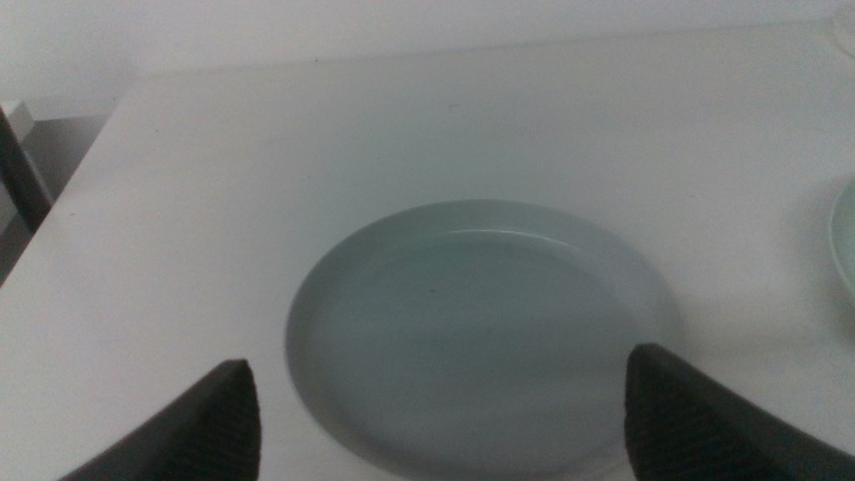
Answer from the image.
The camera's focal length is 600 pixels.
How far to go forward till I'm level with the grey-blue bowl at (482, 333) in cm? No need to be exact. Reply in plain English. Estimated 17 cm.
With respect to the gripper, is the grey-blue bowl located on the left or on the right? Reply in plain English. For the grey-blue bowl, it's right.
